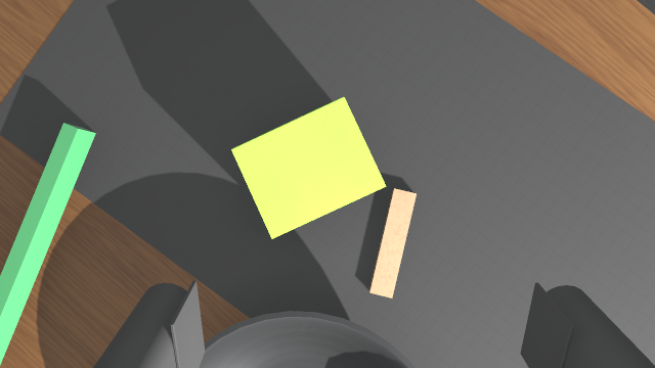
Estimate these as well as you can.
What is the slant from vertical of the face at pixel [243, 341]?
39 degrees

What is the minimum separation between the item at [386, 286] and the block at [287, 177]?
0.4 inches

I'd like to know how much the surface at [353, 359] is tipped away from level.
35 degrees

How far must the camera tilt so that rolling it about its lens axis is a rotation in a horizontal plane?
3 degrees

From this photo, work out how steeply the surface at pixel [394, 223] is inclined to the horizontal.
0 degrees

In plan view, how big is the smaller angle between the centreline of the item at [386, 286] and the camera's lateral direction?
77 degrees

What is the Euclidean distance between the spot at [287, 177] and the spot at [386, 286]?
3.8 inches

